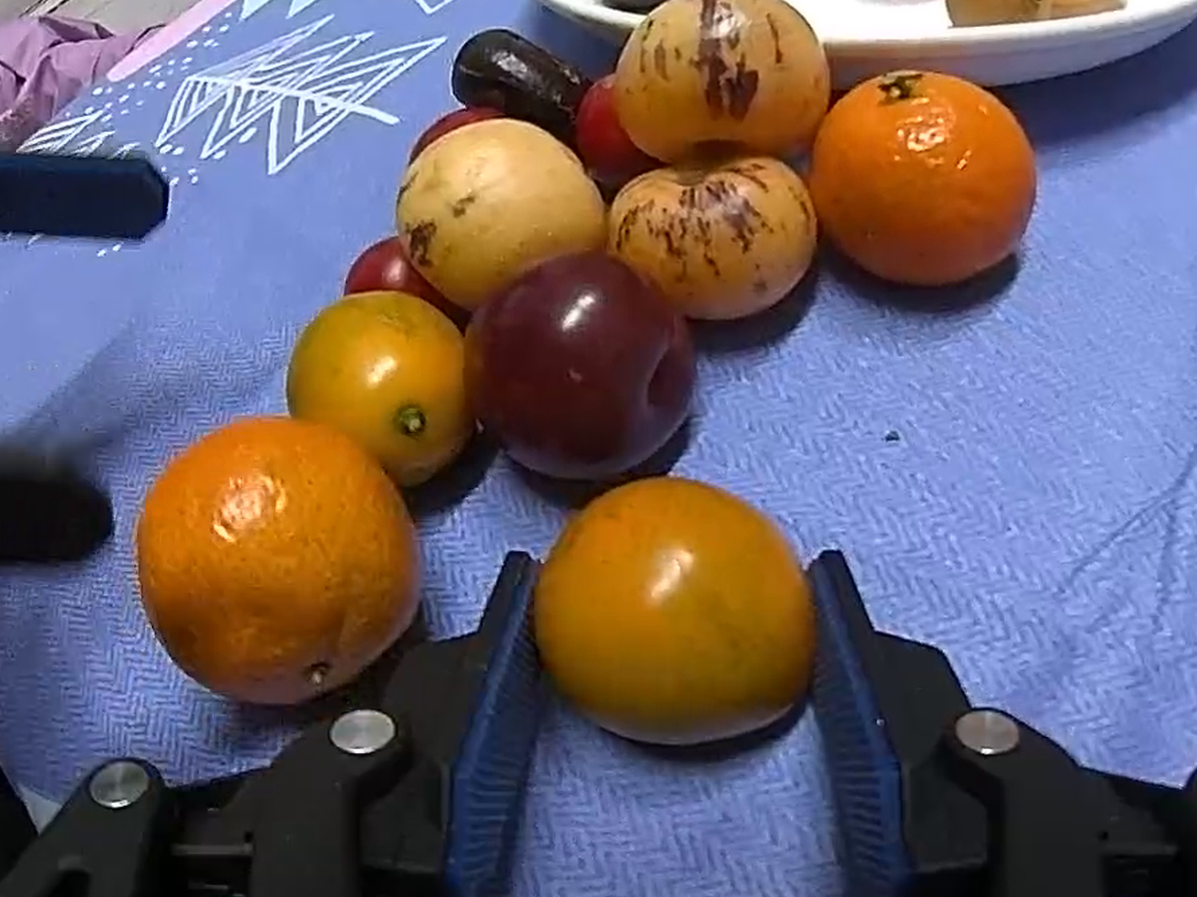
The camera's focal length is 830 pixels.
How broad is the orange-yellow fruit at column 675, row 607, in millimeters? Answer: Edge to edge, the orange-yellow fruit at column 675, row 607 spans 38 millimeters.
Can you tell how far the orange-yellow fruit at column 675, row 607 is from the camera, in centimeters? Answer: The camera is separated from the orange-yellow fruit at column 675, row 607 by 9.7 centimeters.
